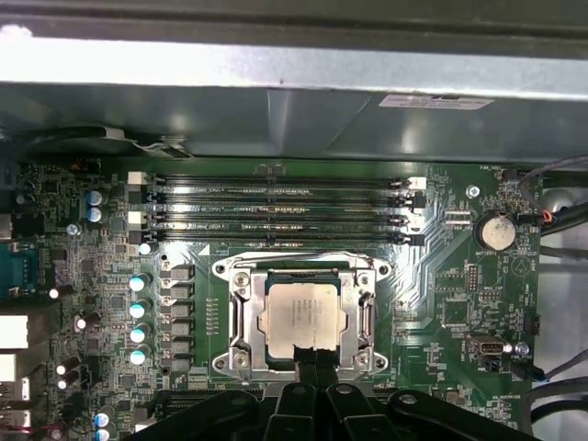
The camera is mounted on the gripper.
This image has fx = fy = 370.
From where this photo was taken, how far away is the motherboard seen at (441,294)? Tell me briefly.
Close to 21.9 cm.
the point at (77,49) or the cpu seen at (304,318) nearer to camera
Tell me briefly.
The point at (77,49) sits closer.
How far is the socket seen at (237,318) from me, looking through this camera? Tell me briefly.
20.9 cm from the camera.
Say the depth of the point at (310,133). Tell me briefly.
Somewhere near 14.9 cm.
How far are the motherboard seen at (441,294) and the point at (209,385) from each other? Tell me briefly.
They're about 14.9 cm apart.
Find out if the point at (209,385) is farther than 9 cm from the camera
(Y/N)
Y
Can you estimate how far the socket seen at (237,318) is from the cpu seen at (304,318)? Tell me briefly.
My estimate is 3.8 cm.
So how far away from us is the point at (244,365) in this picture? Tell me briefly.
That's 20.8 cm.
